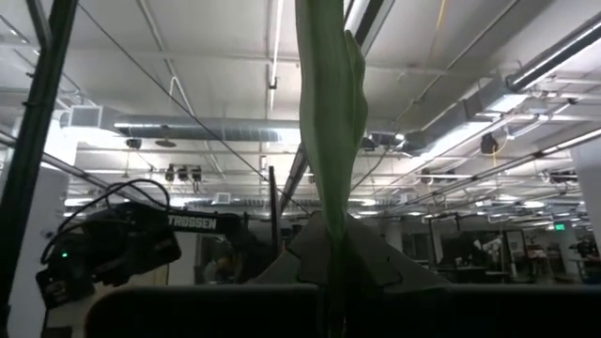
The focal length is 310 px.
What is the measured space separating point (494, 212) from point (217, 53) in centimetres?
520.4

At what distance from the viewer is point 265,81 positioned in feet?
11.330

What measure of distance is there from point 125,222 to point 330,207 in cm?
49.9

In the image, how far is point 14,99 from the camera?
3.523 meters

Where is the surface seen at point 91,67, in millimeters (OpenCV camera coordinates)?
(-2224, -1093, 3191)

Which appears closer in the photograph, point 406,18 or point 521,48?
point 406,18

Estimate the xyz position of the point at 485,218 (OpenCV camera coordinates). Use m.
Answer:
(3.232, 0.847, 5.314)

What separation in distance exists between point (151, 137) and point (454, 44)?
11.326 ft

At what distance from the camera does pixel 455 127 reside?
3873mm

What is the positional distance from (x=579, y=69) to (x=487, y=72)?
85.8 centimetres

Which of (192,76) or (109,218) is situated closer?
(109,218)

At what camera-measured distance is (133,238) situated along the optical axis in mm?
467

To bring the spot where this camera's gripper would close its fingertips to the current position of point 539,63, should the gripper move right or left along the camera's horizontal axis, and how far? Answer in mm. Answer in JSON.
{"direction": "right", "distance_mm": 2238}

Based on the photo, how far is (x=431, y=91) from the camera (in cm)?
362.5

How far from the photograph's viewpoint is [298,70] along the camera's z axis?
10.860ft

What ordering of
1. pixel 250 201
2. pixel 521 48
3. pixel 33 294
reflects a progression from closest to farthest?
pixel 521 48
pixel 33 294
pixel 250 201

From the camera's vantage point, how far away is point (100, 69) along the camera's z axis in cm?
323.5

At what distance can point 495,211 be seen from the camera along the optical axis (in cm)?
533.6

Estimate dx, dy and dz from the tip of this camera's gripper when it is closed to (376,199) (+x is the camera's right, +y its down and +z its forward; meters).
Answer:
(1.302, 0.497, 5.235)

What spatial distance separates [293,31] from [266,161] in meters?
2.733

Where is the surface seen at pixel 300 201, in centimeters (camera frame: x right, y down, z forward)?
(-0.7, 52.5, 513.3)

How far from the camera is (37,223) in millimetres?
3534

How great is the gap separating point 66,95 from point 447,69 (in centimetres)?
427.8

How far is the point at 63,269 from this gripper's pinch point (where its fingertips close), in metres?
0.483

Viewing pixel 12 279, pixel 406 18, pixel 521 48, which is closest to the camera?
pixel 12 279

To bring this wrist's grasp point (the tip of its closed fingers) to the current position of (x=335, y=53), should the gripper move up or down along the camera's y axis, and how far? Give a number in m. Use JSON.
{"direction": "up", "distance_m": 0.050}

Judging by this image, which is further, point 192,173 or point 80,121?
point 192,173
